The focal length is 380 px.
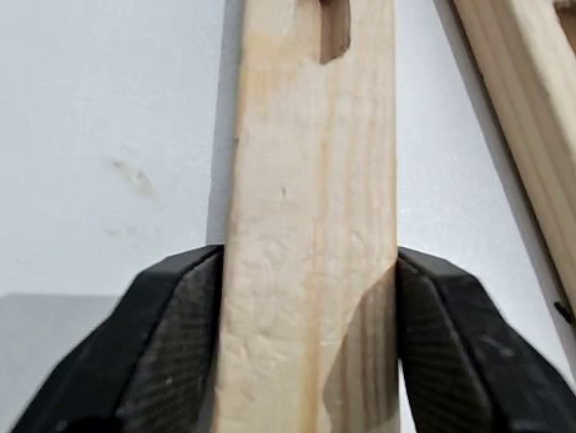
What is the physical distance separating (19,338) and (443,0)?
0.170 m

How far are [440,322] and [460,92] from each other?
97 millimetres

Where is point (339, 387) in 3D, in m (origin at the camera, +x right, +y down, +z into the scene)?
(0.011, 0.035, 0.075)

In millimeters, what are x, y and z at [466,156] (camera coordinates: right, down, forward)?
(59, -20, 124)

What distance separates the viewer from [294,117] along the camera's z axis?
9.5cm

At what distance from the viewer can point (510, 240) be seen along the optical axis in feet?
0.388

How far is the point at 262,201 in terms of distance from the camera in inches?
3.46

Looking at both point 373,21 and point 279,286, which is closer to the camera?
point 279,286

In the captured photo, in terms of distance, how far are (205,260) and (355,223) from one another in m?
0.036

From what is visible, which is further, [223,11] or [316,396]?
[223,11]

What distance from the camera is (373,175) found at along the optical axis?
3.63 inches

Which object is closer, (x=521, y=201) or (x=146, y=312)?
(x=146, y=312)

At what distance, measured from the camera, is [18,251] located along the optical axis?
0.100m

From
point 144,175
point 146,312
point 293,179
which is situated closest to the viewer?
point 146,312

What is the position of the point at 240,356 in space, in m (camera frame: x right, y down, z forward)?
(-0.010, 0.029, 0.077)

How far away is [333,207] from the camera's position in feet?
0.290

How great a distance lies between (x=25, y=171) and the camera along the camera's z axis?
0.107m

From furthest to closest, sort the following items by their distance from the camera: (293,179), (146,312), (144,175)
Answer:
1. (144,175)
2. (293,179)
3. (146,312)

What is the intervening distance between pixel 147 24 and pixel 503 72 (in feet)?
0.373

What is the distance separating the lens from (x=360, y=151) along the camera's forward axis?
94mm

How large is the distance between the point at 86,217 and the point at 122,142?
0.93 inches

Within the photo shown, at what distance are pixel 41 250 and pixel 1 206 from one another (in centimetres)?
1.6

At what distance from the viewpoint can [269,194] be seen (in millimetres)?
88
